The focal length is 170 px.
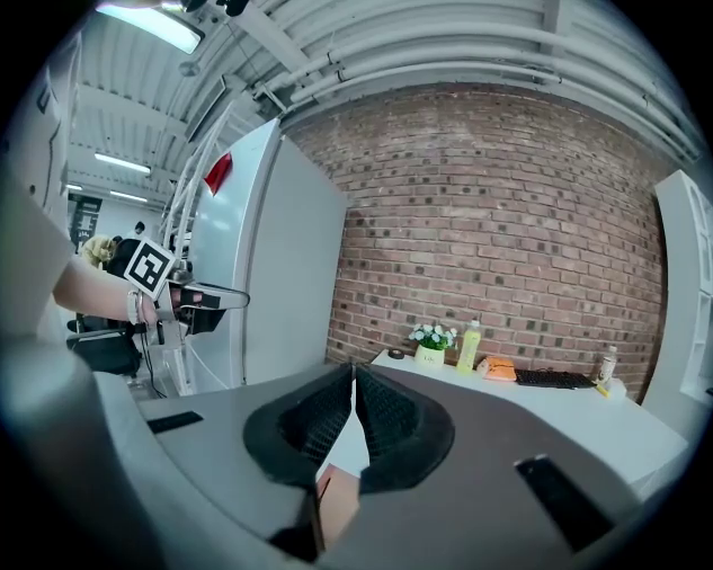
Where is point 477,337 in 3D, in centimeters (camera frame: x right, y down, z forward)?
(47.1, 20.6, 57.0)

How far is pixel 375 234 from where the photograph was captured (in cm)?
86.8

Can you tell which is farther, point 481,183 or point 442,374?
point 481,183

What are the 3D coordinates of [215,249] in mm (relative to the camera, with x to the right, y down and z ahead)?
(-430, -108, 427)

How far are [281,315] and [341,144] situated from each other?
46.74 inches

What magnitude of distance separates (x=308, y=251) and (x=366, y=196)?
505 mm

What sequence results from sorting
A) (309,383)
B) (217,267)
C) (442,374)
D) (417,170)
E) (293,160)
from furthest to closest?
1. (417,170)
2. (442,374)
3. (293,160)
4. (217,267)
5. (309,383)

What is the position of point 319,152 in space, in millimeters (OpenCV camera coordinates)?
(-280, -1000, 1077)

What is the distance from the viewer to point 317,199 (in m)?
0.647

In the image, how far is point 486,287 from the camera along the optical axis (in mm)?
637

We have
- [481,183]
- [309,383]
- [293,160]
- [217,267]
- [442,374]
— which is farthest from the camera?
[481,183]

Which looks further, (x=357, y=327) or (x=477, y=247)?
(x=357, y=327)

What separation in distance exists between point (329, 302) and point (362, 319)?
193mm

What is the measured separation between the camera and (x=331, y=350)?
37.76 inches

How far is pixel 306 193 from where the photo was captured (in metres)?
0.583

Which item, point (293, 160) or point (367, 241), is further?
point (367, 241)

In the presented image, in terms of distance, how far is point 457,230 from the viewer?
2.278 feet

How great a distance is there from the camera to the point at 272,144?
0.387 m

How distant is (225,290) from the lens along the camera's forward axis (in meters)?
0.232

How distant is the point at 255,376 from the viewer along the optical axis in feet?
1.552

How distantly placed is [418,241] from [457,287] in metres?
0.282

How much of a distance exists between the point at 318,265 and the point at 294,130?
5.143 feet

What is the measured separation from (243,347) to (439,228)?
2.966ft
